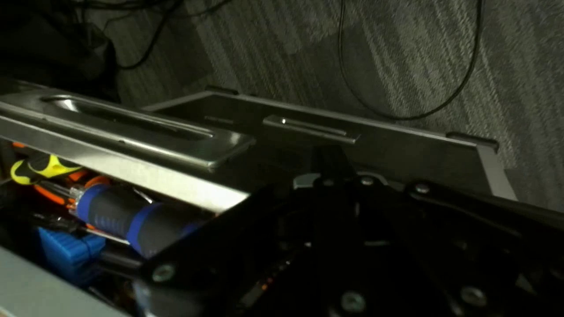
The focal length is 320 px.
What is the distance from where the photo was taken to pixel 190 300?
76 millimetres

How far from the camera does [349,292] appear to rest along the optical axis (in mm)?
71

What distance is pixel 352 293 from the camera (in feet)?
0.231

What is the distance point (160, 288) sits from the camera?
0.076 m

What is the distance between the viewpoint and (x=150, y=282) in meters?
0.077

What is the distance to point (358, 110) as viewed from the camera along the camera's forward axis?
3.214 ft
